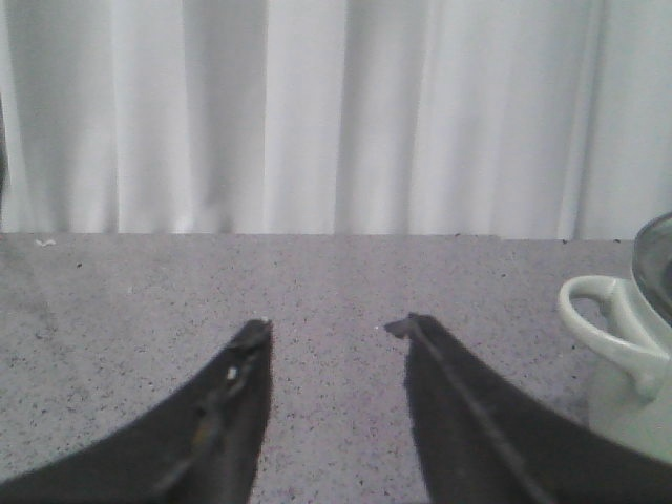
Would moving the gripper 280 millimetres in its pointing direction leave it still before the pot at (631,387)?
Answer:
No
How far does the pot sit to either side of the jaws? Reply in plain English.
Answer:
Just about 148 millimetres right.
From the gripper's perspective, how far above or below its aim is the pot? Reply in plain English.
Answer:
Should be 92 millimetres down.
